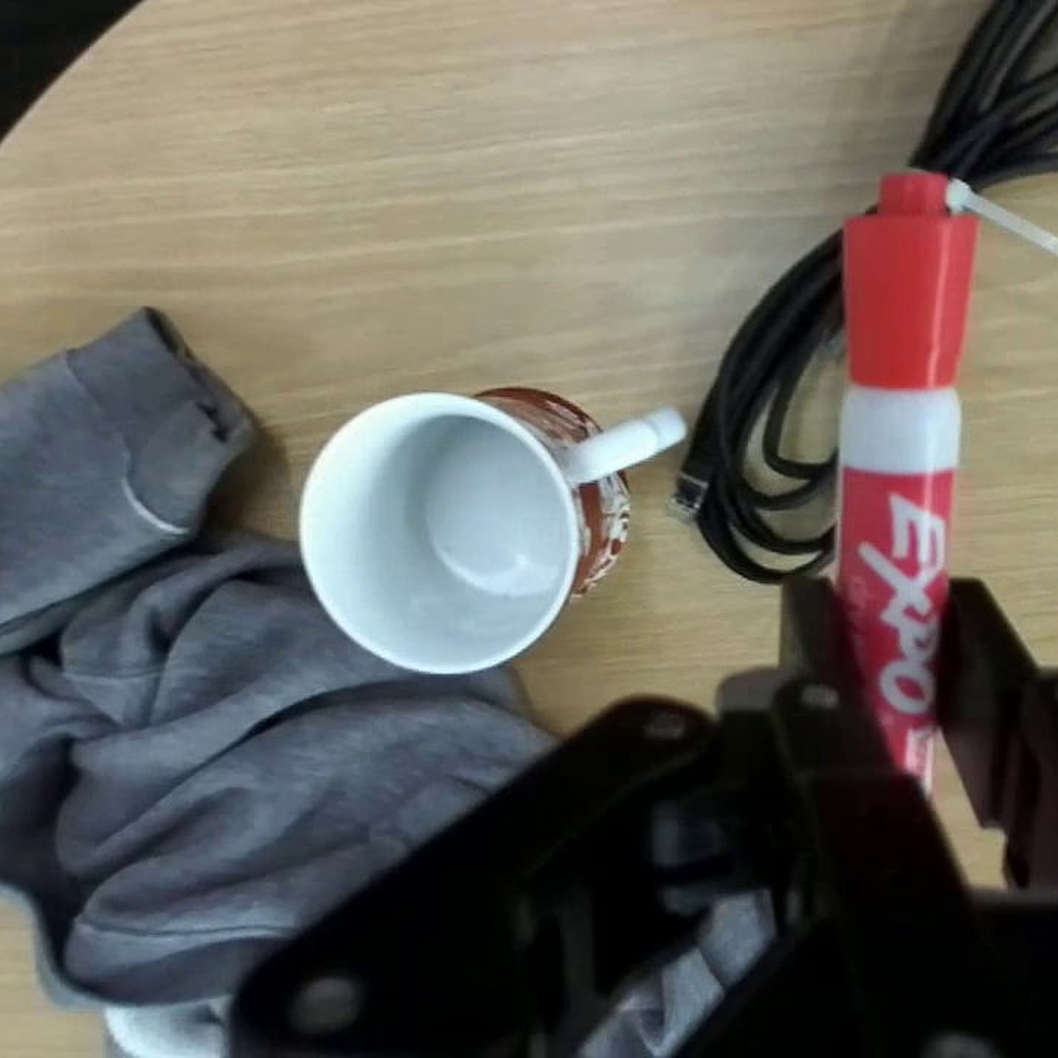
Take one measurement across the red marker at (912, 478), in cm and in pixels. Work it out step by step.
Physical size ~ 1.5 cm
Edge pixels: (842, 473), (952, 482)
Size in pixels = sqrt((952 - 842)**2 + (482 - 473)**2) = 110 px
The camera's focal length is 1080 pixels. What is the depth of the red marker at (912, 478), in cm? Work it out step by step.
Distance = focal length * physical size / size in pixels = 1080 * 1.5 / 110 = 14.7 cm
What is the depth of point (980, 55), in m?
0.356
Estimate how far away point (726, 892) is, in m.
0.124
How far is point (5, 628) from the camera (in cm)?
42.9
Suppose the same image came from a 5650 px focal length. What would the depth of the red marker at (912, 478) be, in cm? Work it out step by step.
Distance = focal length * physical size / size in pixels = 5650 * 1.5 / 110 = 77.0 cm
